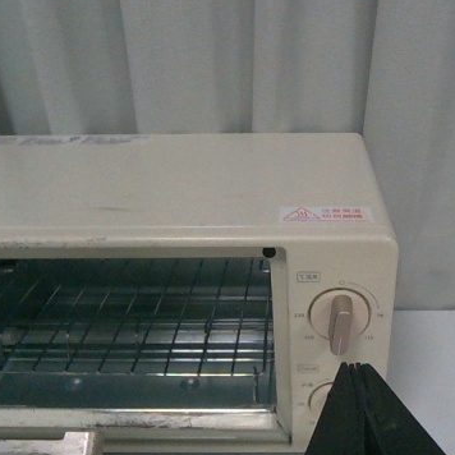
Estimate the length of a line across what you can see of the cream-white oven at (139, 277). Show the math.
True size ≈ 25.4 cm
Edge pixels: (139, 136), (141, 450)
Size in pixels = sqrt((141 - 139)^2 + (450 - 136)^2) = 314 px
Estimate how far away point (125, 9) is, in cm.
39.2
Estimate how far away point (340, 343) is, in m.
0.301
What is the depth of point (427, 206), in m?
0.492
